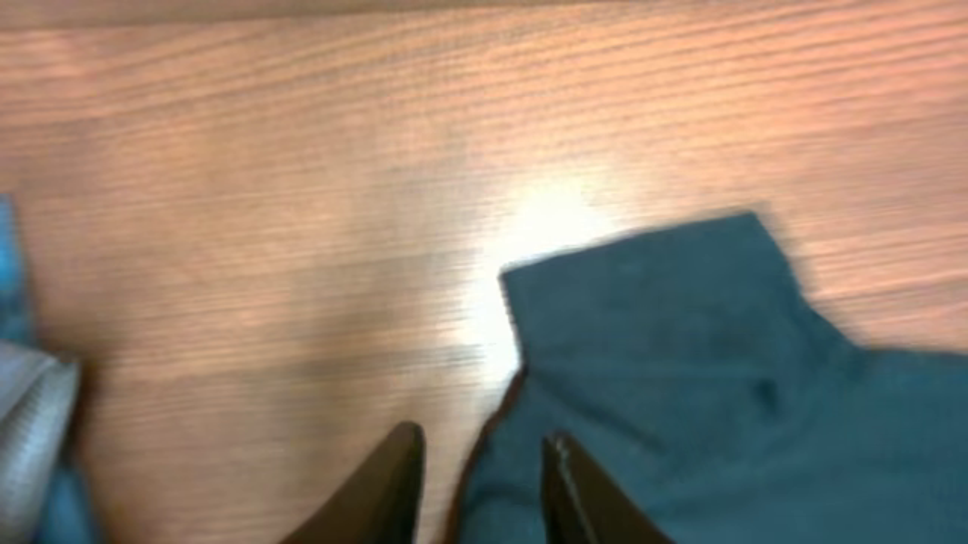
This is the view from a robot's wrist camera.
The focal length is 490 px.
- left or right of the gripper, the cloth @ 775,435?
- right
- Along the approach vector, what's the offset from the TCP to the cloth @ 775,435 (cm)?
- 10.1 centimetres
